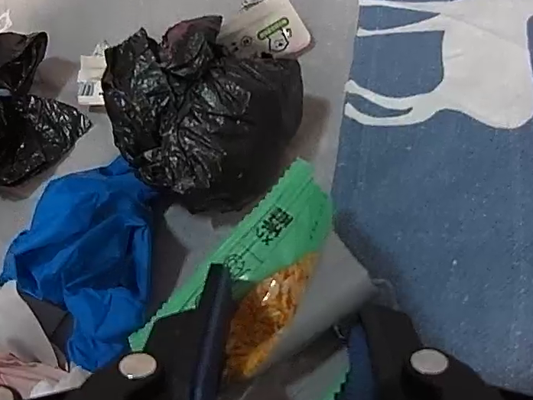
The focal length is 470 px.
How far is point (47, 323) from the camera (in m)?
0.164
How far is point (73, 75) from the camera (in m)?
0.274
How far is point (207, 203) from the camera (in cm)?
17.5
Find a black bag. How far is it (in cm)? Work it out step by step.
Position in the image: (203, 124)
Endpoints: (105, 56), (281, 158)
Size in pixels = sqrt((281 - 105)**2 + (158 - 56)**2) = 203 px
Actual size ~ 7.9 cm
Distance from the camera = focal length * actual size / size in pixels = 470 * 7.9 / 203 = 18.3 cm
